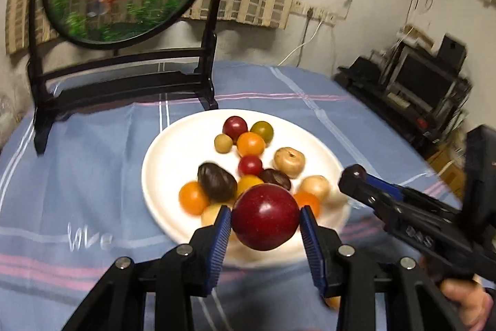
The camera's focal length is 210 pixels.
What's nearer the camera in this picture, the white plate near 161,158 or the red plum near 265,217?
red plum
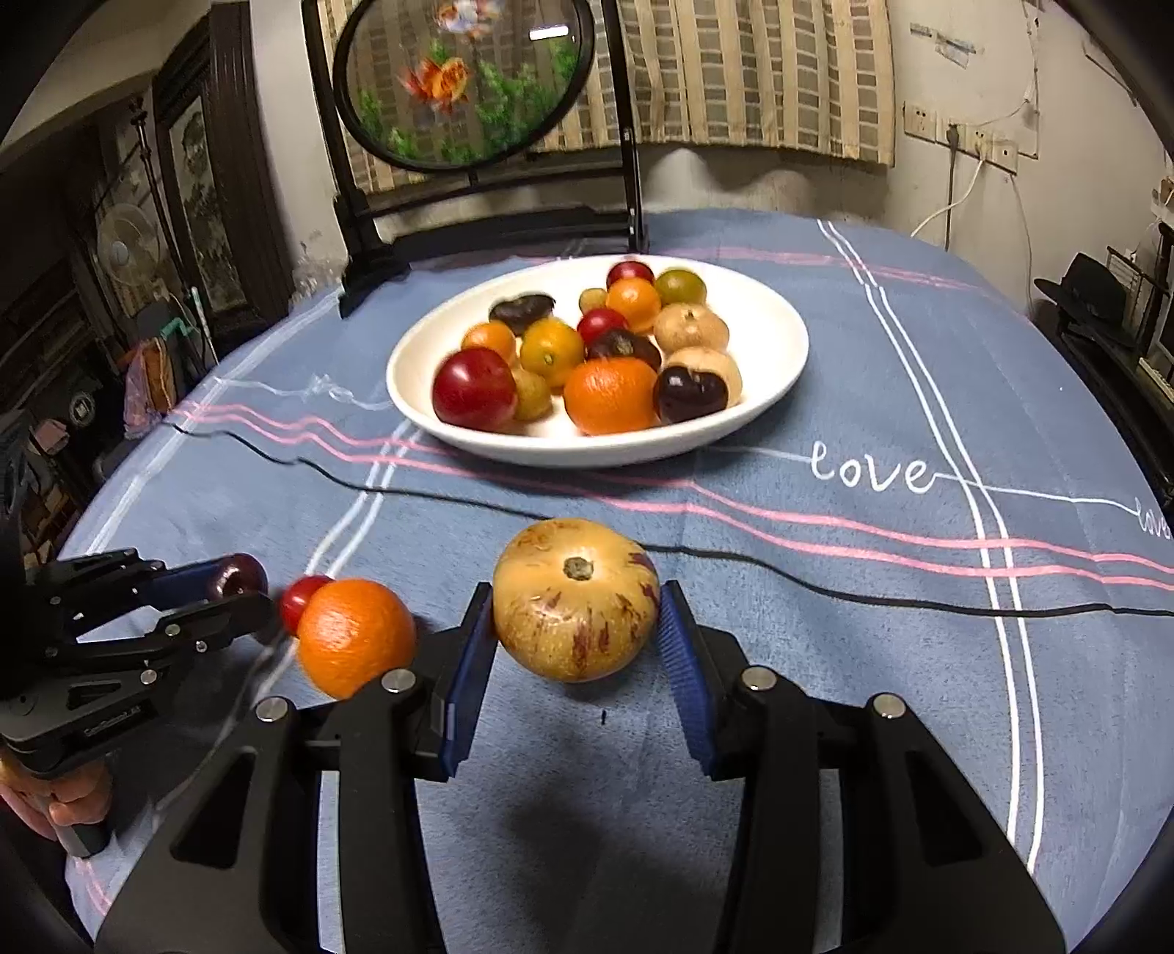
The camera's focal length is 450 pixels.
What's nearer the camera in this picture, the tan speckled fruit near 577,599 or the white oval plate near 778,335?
tan speckled fruit
